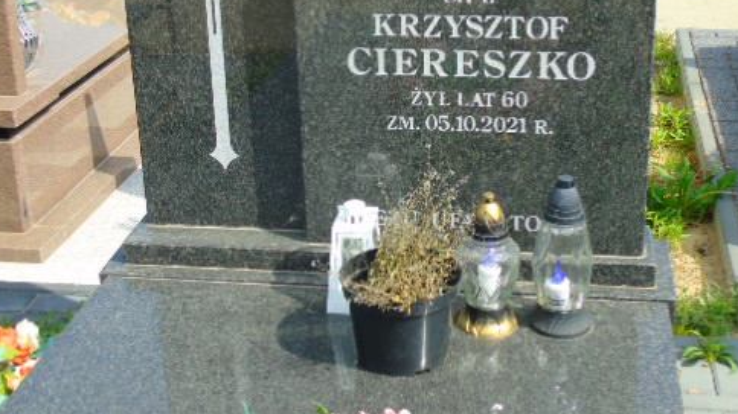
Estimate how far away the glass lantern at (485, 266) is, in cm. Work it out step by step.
Opposite edges: (488, 192), (488, 339)
Actual size ≈ 27.4 cm
Apparent size = 339 - 192 = 147 px
Focal length ≈ 1130 px
Depth = focal length · actual size / apparent size = 1130 · 27.4 / 147 = 210.6 cm
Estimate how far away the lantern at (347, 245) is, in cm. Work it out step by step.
Opposite edges: (357, 199), (345, 314)
Actual size ≈ 22.7 cm
Apparent size = √((357 - 345)² + (314 - 199)²) = 116 px
Depth = focal length · actual size / apparent size = 1130 · 22.7 / 116 = 221.1 cm
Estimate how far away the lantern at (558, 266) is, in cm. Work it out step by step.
Opposite edges: (562, 174), (561, 338)
Actual size ≈ 26.4 cm
Apparent size = √((562 - 561)² + (338 - 174)²) = 164 px
Depth = focal length · actual size / apparent size = 1130 · 26.4 / 164 = 181.9 cm
